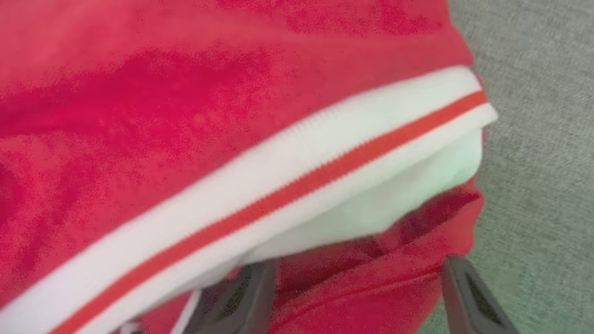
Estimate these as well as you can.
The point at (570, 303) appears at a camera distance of 13.1 centimetres.
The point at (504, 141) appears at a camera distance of 14.7 centimetres.
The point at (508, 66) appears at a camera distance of 15.5 centimetres.
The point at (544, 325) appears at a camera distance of 13.0 centimetres.
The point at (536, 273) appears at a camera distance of 13.4 centimetres.
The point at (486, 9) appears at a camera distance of 16.2 centimetres.
